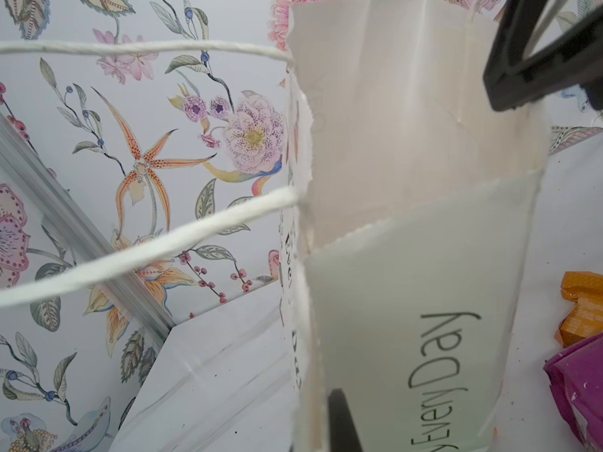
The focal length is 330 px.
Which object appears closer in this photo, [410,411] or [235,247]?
[410,411]

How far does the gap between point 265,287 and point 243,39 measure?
1.280ft

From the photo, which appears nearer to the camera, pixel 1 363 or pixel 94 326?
pixel 1 363

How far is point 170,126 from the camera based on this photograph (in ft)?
1.886

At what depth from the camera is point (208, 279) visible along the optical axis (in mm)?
691

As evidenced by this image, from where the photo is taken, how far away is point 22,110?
0.571m

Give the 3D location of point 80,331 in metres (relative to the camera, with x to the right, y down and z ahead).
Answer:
(-0.361, 0.163, 0.586)

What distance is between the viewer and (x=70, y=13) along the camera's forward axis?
51.4 cm

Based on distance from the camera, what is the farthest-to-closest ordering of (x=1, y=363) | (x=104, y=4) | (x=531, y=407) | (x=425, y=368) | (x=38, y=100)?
(x=38, y=100)
(x=104, y=4)
(x=1, y=363)
(x=531, y=407)
(x=425, y=368)

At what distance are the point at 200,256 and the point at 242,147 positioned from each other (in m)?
0.222

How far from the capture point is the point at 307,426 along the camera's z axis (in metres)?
0.079

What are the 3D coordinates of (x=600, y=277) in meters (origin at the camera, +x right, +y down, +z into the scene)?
(0.269, 0.043, 0.281)

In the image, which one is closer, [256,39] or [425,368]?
[425,368]

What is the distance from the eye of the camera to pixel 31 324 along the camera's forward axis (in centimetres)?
52.5

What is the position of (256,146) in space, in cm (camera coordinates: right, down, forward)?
(-7.5, -12.8, 58.3)

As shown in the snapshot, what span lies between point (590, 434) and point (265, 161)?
1.698 feet

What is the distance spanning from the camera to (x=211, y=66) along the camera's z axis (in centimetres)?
53.5

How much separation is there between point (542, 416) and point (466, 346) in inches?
8.53

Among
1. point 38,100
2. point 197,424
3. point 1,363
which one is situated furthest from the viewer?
point 38,100

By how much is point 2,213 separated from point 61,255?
0.326 ft

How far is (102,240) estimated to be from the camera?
65.7cm

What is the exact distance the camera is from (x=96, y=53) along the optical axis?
0.534 m

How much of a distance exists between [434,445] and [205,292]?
0.622 m
